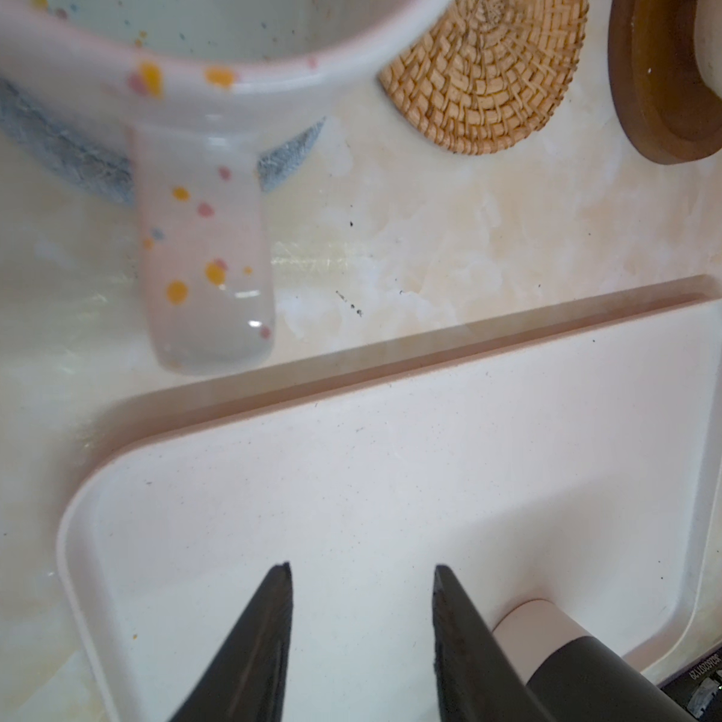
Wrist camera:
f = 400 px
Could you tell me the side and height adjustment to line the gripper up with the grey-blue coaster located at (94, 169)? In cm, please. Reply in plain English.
7.8 centimetres to the left and 8.0 centimetres up, then it's aligned.
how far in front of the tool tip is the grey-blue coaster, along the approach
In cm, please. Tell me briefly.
Close to 6.6 centimetres.
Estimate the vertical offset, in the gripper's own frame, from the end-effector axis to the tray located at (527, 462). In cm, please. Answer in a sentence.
The TCP, moving up or down in the gripper's frame to center on the tray located at (527, 462), needs to go 6.3 centimetres down.
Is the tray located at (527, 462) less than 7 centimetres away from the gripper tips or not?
no
